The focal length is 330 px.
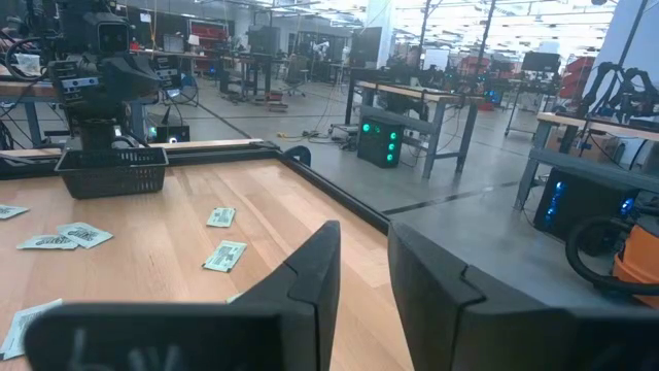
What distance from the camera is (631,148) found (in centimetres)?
251.4

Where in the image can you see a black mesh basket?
(111,171)

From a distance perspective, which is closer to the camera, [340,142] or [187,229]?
[187,229]

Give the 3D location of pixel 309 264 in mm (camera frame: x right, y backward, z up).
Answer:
(-4, -74, -18)

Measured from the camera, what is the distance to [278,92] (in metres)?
4.797

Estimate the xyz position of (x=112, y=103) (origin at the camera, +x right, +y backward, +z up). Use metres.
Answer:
(-0.312, -0.481, 0.115)

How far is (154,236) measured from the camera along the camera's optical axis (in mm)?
450

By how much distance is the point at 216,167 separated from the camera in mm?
729

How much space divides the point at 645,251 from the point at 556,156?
0.991 metres

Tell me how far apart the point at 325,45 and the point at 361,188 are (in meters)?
2.553

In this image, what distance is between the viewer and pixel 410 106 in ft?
11.492

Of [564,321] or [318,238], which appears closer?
[564,321]

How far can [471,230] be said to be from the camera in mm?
2417

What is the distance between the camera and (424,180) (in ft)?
10.798

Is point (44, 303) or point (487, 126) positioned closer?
point (44, 303)

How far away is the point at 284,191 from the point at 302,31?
4.438 m

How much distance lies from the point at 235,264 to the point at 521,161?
4488mm

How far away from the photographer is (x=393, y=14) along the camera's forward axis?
13.661 feet
